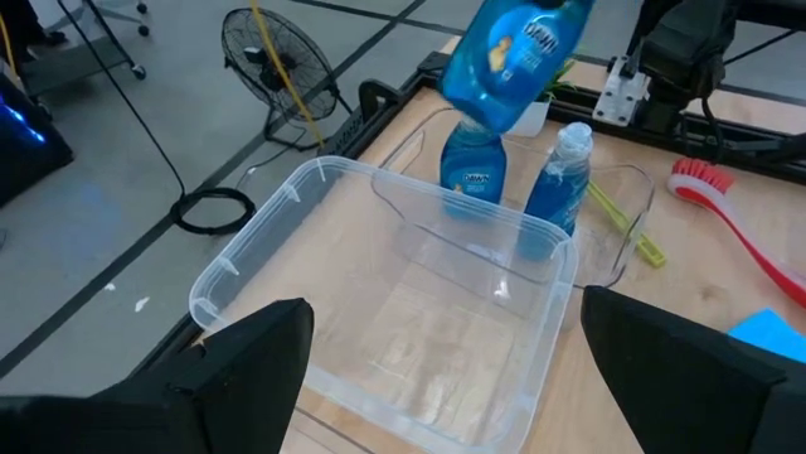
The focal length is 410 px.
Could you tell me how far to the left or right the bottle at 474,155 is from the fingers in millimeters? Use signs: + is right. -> 61
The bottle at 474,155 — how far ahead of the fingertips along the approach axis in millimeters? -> 342
